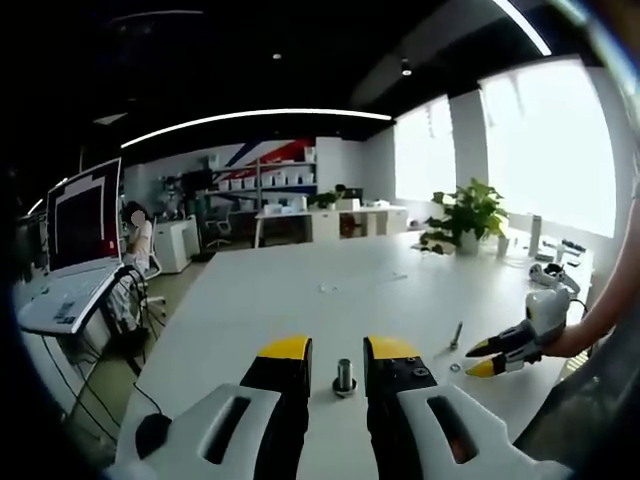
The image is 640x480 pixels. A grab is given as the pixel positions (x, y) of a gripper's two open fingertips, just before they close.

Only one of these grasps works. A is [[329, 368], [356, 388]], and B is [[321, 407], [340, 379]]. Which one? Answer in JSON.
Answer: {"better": "A", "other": "finger_hits_object"}

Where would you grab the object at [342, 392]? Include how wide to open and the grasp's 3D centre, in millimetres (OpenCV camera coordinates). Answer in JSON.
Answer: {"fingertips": [[330, 377], [359, 377]], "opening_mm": 40, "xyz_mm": [15, 179, 248]}

